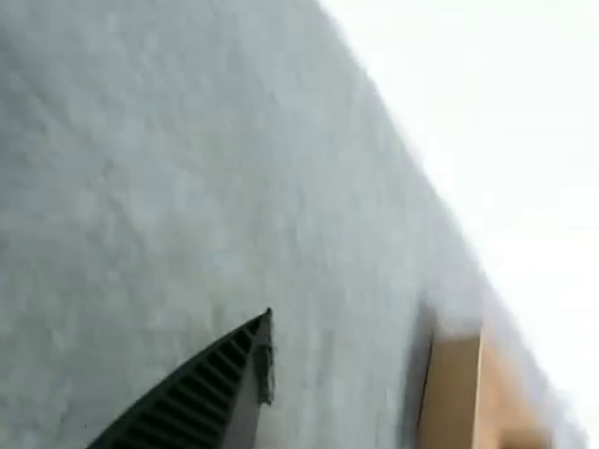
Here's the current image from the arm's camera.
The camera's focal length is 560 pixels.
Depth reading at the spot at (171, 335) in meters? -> about 0.216 meters
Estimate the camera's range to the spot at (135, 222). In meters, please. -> about 0.219 meters
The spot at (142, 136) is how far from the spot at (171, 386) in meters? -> about 0.153 meters
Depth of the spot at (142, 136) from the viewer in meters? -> about 0.236 meters
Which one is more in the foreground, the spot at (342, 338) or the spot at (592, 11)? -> the spot at (342, 338)
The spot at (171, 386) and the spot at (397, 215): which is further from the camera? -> the spot at (397, 215)
